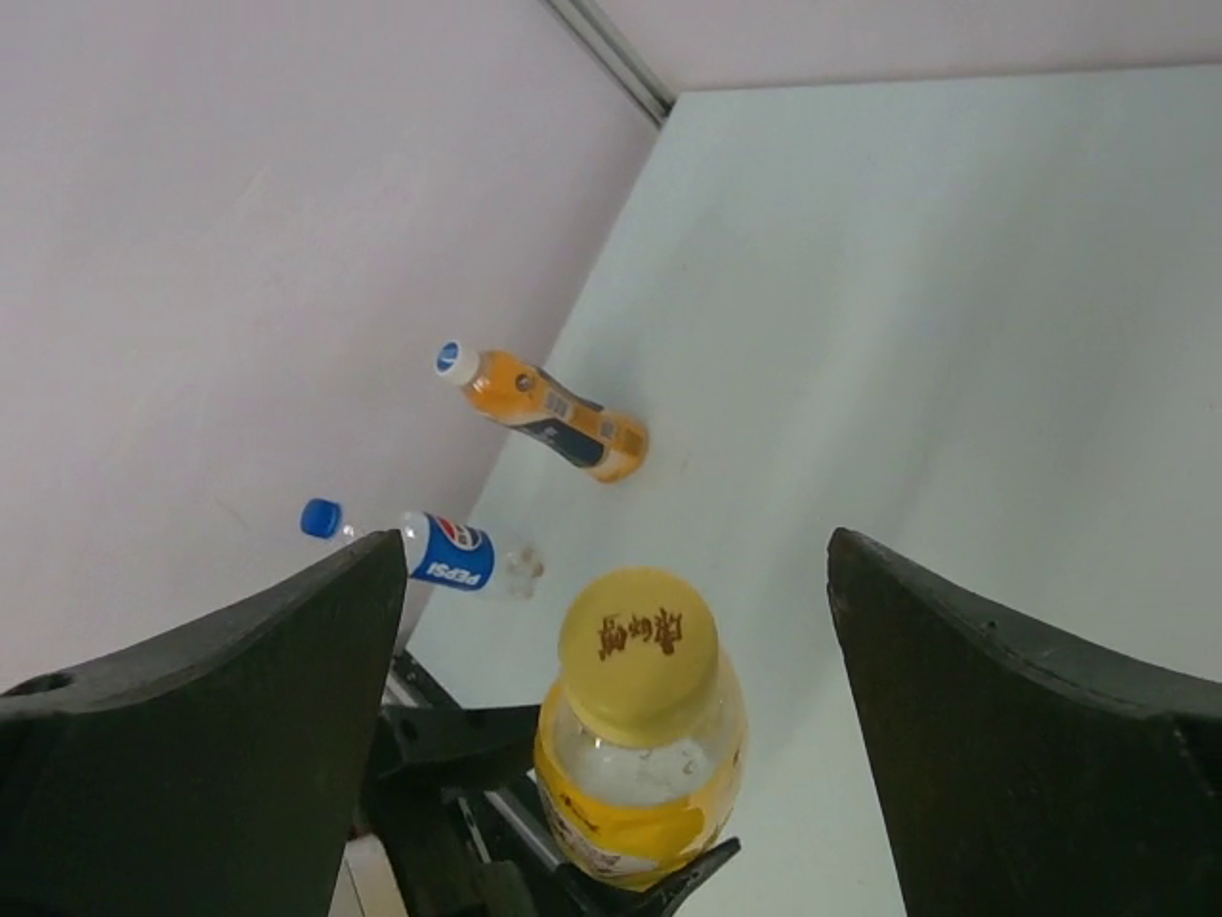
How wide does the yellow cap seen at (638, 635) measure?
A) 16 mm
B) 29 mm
B) 29 mm

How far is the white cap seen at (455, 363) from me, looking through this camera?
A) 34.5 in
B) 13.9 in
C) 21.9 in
C) 21.9 in

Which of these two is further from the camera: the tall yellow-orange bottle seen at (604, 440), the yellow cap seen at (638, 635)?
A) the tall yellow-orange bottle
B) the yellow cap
A) the tall yellow-orange bottle

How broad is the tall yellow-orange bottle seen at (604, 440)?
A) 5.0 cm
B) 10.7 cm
A) 5.0 cm

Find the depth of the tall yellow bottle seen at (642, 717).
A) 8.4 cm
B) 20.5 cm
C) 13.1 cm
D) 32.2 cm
C) 13.1 cm

